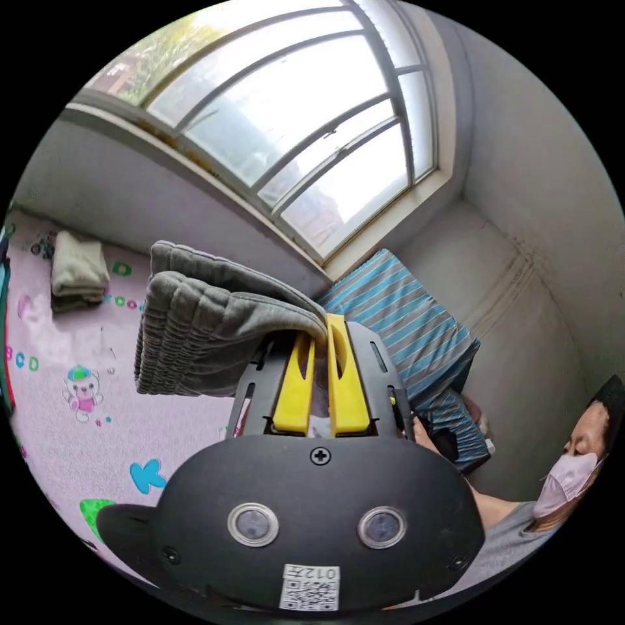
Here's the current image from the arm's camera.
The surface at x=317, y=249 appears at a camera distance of 76.0 inches.
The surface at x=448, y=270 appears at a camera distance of 79.3 inches.
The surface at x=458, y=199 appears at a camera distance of 79.4 inches.
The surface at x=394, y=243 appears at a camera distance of 82.8 inches.
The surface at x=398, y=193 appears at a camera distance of 70.0 inches.
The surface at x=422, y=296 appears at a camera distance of 60.0 inches.
